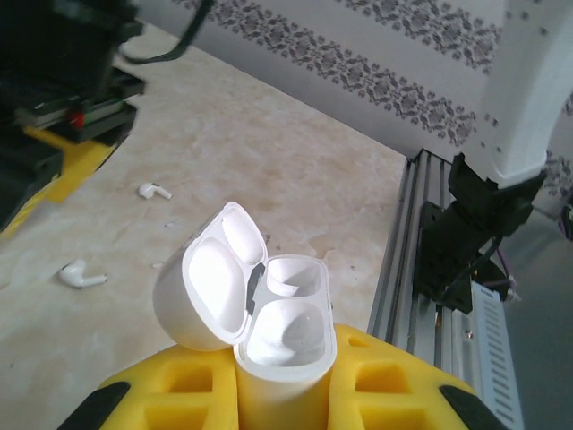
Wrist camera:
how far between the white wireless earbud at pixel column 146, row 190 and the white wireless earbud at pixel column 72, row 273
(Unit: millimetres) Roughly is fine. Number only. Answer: 114
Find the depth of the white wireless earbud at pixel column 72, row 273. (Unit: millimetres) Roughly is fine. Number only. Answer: 270
